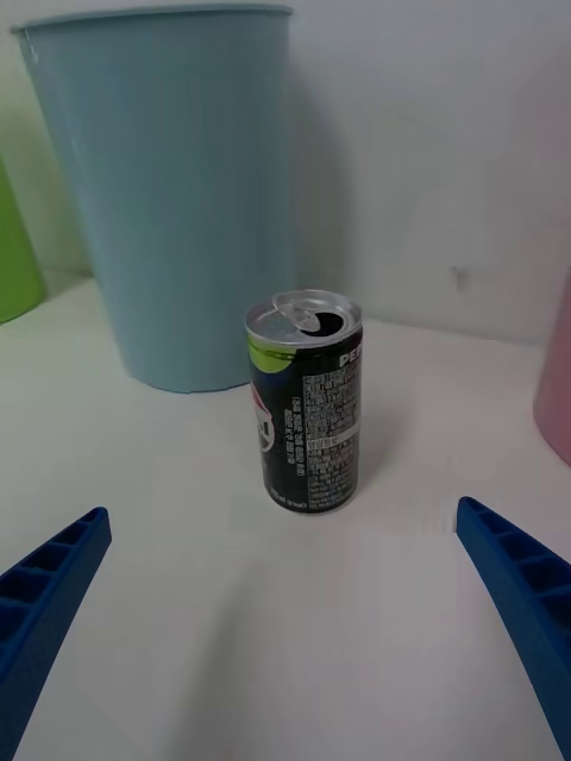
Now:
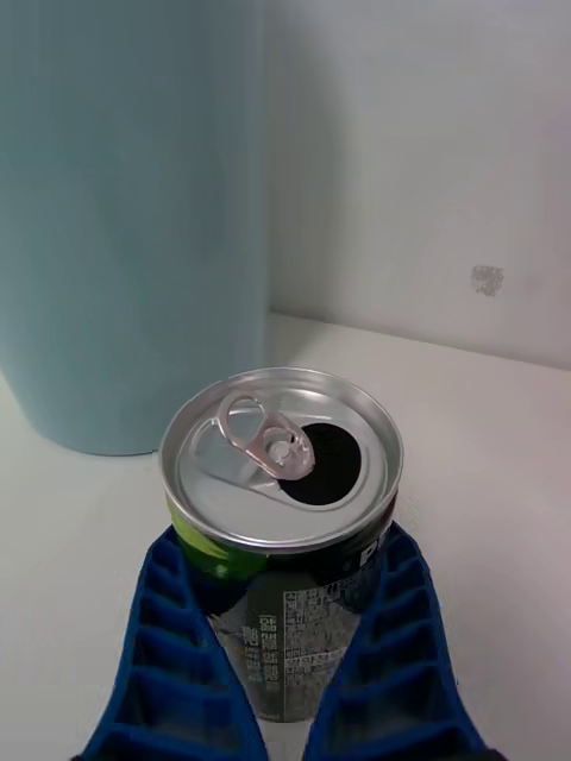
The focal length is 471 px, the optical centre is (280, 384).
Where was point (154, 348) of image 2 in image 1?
[219, 311]
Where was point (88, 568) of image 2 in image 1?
[171, 451]
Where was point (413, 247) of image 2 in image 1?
[405, 254]
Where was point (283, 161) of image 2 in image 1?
[311, 196]
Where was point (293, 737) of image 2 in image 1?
[299, 529]
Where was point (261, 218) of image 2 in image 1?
[291, 230]
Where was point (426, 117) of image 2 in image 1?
[407, 162]
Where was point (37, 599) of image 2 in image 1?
[139, 465]
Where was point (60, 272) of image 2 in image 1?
[166, 257]
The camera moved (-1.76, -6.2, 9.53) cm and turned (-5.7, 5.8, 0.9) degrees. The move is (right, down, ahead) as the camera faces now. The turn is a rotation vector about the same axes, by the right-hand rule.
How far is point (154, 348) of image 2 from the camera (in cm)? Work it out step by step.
Same point in image 1: (219, 311)
Lens distortion: small
Corrected for the turn = (219, 311) rotated by (5.7, -5.8, -0.9) degrees = (166, 262)
Disparity in y = 262 − 348 = -86 px
Pixels from centre = 262 − 384 = -122 px
Depth = (focal length × move down − pixels from centre × move ahead) / disparity = (471 × (-6.2) − (-122) × 9.53) / (-86) = (-2920.2 − (-1162.66)) / (-86) = -1757.54 / (-86) = 20.4 cm
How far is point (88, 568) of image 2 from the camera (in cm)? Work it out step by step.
Same point in image 1: (171, 451)
Lens distortion: small
Corrected for the turn = (171, 451) rotated by (5.7, -5.8, -0.9) degrees = (121, 407)
Disparity in y = 407 − 568 = -161 px
Pixels from centre = 407 − 384 = 23 px
Depth = (focal length × move down − pixels from centre × move ahead) / disparity = (471 × (-6.2) − 23 × 9.53) / (-161) = (-2920.2 − 219.19) / (-161) = -3139.39 / (-161) = 19.5 cm
